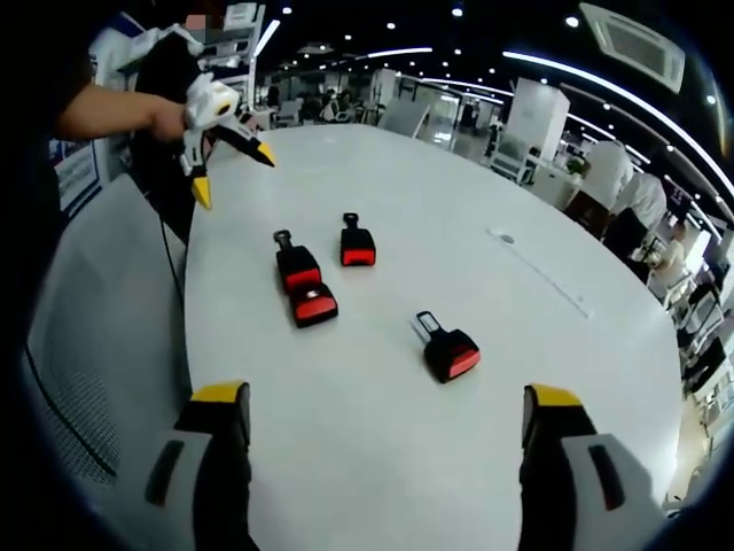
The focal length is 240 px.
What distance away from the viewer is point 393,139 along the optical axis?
123.2cm

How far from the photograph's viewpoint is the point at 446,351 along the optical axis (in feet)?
0.740

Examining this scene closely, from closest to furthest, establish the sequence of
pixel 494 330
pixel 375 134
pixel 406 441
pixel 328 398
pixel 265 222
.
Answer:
pixel 406 441 < pixel 328 398 < pixel 494 330 < pixel 265 222 < pixel 375 134

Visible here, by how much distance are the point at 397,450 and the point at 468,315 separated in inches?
7.70

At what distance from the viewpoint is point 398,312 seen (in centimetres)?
29.4

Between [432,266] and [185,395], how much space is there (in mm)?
384

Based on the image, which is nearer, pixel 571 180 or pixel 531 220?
pixel 531 220

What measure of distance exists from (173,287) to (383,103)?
6.125 metres

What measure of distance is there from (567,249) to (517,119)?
193.99 inches

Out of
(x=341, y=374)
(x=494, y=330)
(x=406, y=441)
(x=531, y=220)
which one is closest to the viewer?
(x=406, y=441)

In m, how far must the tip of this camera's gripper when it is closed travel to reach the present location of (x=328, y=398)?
0.104

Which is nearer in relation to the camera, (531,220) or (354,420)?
(354,420)

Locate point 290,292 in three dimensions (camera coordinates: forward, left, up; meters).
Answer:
(0.268, 0.098, -0.013)

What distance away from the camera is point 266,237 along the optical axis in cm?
37.7

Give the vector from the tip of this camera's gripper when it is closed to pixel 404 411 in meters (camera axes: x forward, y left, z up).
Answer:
(0.077, -0.023, -0.060)

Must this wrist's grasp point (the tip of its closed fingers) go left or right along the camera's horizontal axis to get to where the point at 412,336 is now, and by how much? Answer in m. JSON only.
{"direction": "right", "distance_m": 0.038}

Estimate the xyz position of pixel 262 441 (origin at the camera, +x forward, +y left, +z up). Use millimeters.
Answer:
(161, 100, -140)

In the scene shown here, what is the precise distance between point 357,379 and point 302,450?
8.9 centimetres

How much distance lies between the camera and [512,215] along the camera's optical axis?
60.3 cm

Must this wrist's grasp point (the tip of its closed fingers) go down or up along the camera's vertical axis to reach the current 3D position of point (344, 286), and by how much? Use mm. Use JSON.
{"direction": "up", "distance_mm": 55}

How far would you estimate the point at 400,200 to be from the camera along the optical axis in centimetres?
54.4

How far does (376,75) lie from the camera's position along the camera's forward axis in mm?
4103

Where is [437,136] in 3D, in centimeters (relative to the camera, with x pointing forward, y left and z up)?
(460.0, -137.9, 323.6)

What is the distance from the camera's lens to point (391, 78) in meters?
4.236

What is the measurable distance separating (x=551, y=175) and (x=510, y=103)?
283.4 centimetres

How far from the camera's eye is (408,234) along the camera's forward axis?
1.411 feet

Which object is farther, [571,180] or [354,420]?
[571,180]
